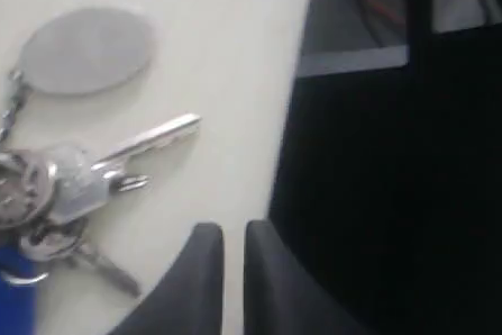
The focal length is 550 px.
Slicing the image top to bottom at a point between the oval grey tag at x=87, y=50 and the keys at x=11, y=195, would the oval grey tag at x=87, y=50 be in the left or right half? right
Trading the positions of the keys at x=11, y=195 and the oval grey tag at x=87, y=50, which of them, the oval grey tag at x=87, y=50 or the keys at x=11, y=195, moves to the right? the keys
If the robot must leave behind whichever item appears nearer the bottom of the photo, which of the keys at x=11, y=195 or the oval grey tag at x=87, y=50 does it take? the oval grey tag
